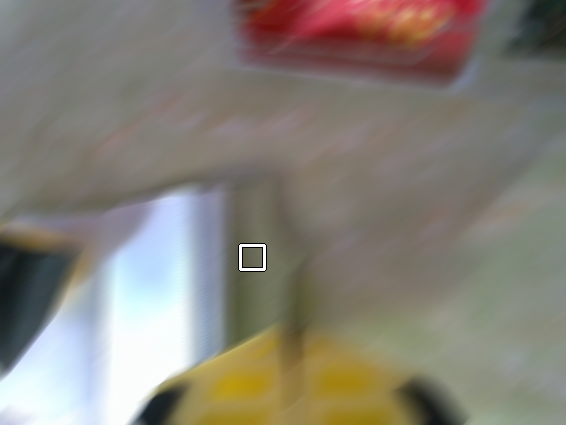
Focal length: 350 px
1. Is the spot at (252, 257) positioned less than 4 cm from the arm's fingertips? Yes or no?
no
